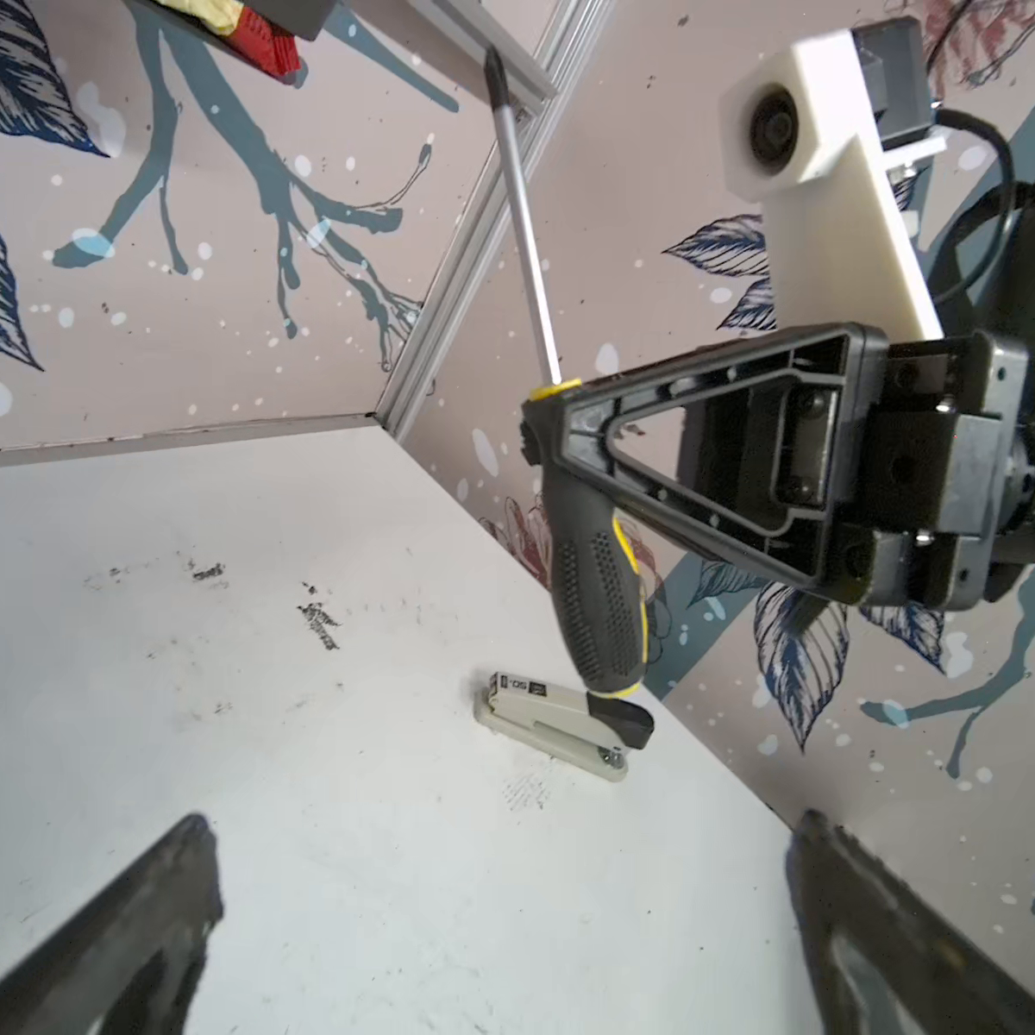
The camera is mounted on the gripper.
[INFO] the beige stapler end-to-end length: 14 cm
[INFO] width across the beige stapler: 6 cm
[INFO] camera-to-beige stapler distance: 49 cm
